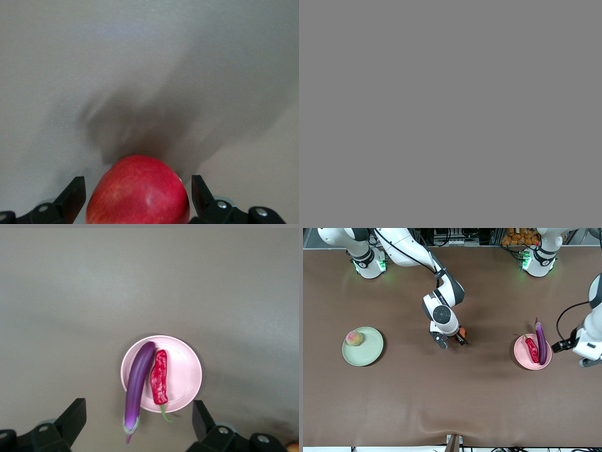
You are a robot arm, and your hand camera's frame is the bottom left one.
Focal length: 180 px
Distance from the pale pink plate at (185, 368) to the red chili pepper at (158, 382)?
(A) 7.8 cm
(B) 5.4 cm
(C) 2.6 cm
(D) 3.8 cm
(A)
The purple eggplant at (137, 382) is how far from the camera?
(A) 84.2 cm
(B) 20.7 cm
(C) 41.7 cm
(C)
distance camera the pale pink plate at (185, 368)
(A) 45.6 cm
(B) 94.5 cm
(A)
